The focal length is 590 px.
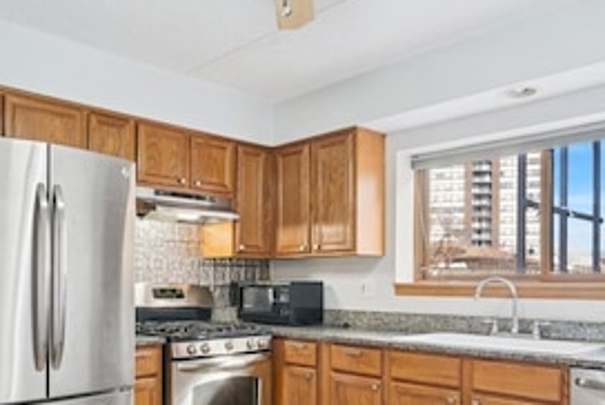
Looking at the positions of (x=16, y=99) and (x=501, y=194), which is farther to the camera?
(x=501, y=194)

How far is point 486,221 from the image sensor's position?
12.7 feet

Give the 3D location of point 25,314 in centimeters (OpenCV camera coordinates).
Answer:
(-111, 44, 220)

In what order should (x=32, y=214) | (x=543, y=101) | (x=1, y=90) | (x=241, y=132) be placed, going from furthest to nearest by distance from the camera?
(x=241, y=132) > (x=543, y=101) > (x=1, y=90) > (x=32, y=214)

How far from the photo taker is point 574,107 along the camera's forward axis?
11.3 feet

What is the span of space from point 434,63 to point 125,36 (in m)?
1.71

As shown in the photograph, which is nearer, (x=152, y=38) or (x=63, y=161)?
(x=63, y=161)

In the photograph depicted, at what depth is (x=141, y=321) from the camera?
3667 millimetres

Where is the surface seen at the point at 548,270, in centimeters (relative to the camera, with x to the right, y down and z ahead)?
(135, 41, 354)

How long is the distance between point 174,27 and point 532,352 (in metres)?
2.35

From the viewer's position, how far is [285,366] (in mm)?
3608

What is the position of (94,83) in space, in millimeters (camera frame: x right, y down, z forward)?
(-1201, -658, 3405)

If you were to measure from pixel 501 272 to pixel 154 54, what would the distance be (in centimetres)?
241

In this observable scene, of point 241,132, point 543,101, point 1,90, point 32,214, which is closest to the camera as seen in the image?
point 32,214

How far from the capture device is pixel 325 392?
3.41 m

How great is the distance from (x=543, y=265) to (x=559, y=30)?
48.5 inches

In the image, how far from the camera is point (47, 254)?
2289mm

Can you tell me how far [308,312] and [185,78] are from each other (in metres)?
1.75

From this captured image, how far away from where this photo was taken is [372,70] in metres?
3.93

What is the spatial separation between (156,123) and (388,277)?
1.79m

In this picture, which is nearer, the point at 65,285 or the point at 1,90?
the point at 65,285

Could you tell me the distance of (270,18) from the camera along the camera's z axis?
10.4 ft

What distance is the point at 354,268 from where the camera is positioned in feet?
13.8
